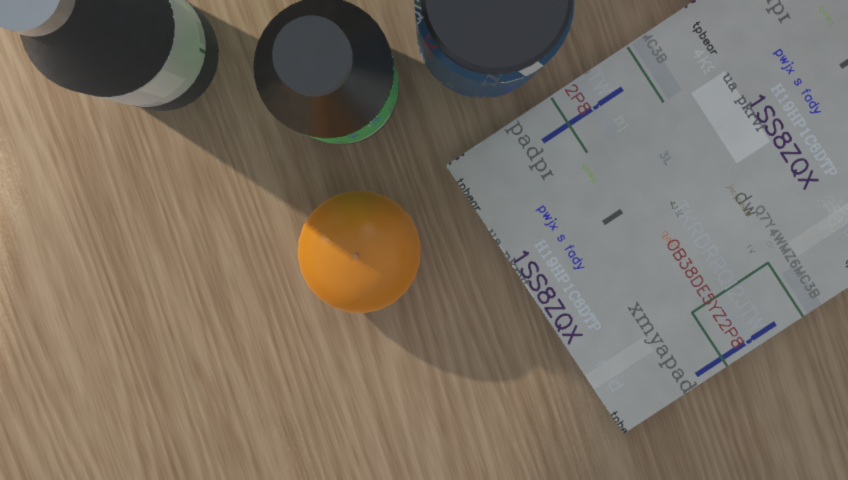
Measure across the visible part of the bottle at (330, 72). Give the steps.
Actual span ≈ 6.0 cm
Opposite edges: (254, 72), (396, 72)
Span in pixels = 396 - 254 = 142 px
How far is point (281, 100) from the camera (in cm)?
51.9
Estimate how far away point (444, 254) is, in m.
0.66
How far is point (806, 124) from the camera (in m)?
0.65
